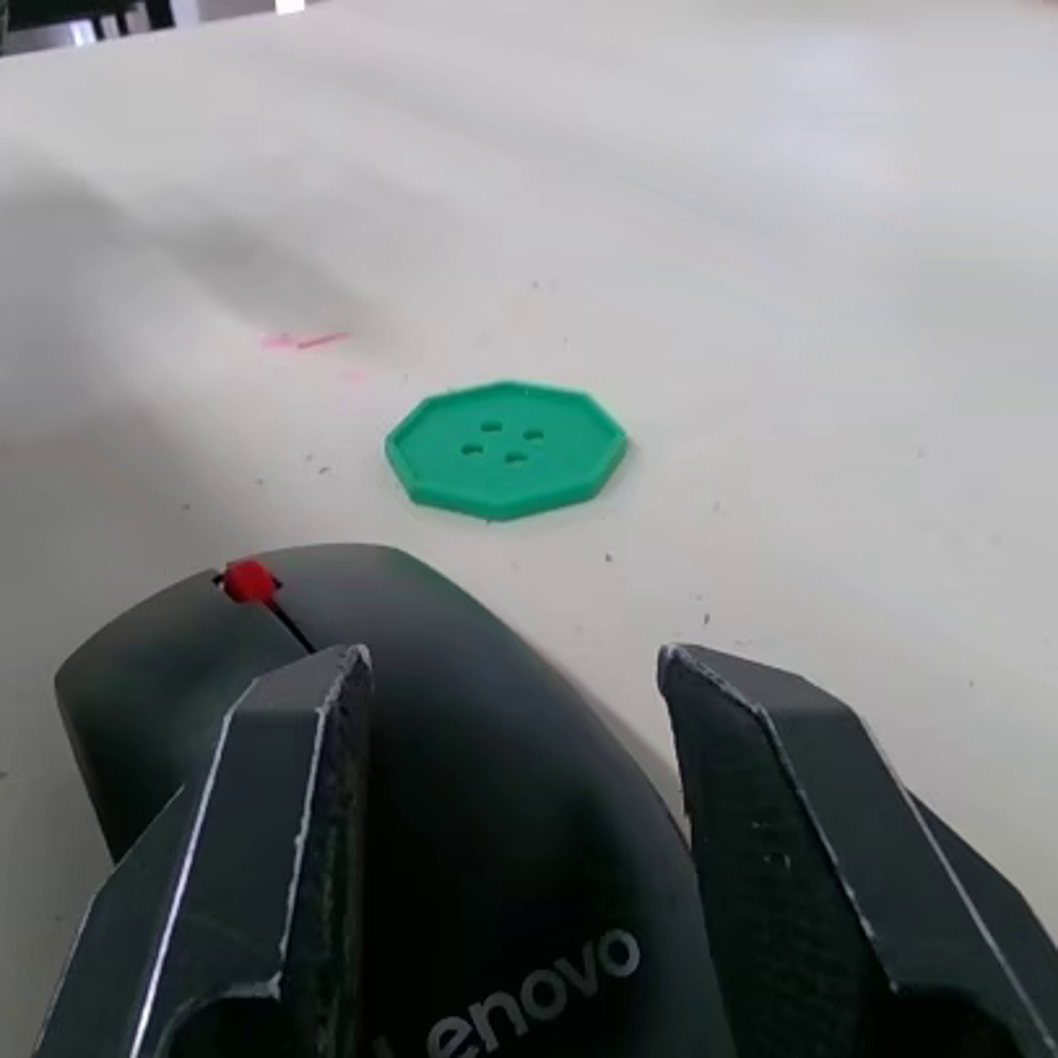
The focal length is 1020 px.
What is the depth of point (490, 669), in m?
0.124
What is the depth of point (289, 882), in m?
0.062
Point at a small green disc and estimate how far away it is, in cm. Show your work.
Location: (508, 448)
Opposite edges: (388, 451), (625, 451)
Apparent size = 625 - 388 = 237 px
True size ≈ 4.4 cm
Depth = focal length · true size / apparent size = 1020 · 4.4 / 237 = 18.9 cm
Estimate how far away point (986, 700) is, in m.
0.136
